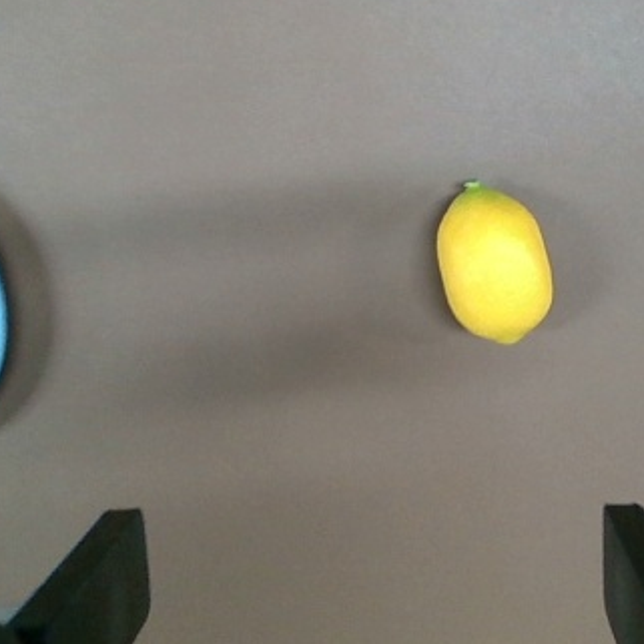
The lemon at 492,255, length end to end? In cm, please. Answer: 9.0
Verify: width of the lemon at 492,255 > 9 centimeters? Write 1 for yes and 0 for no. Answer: 0
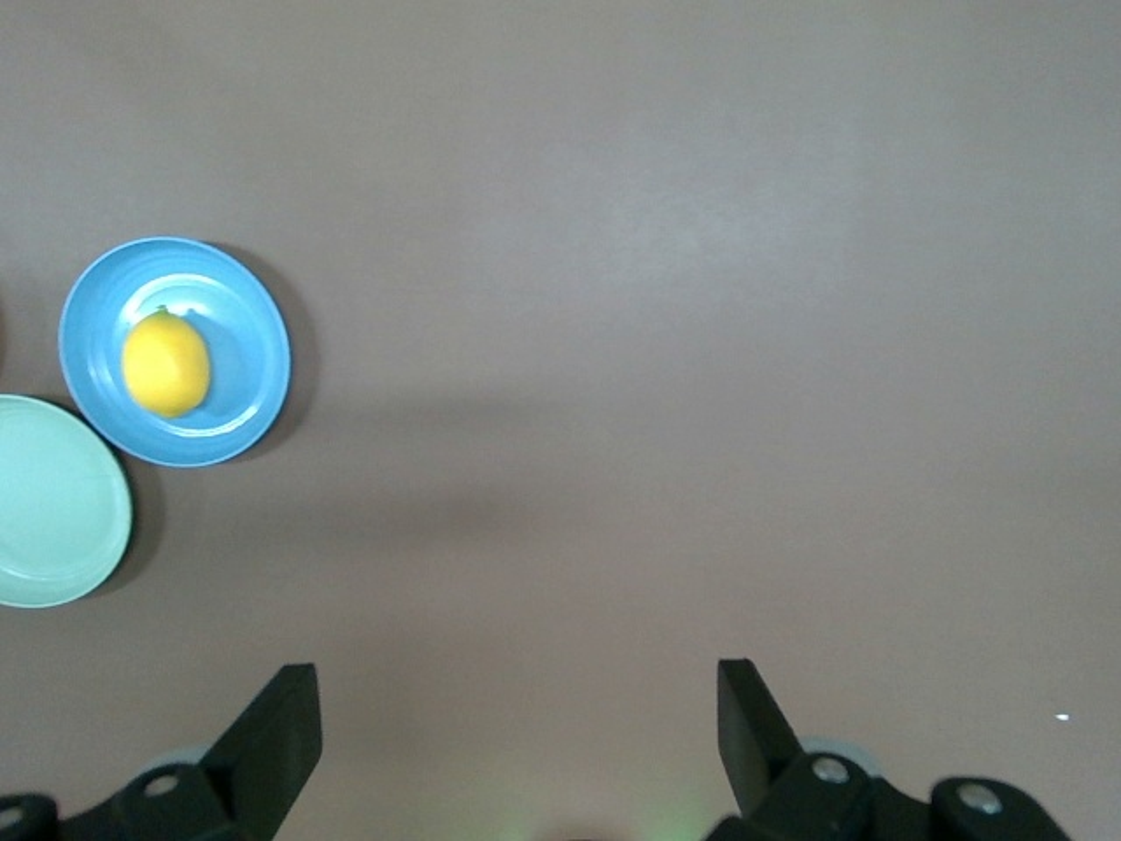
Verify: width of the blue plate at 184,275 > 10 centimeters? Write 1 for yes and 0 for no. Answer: 1
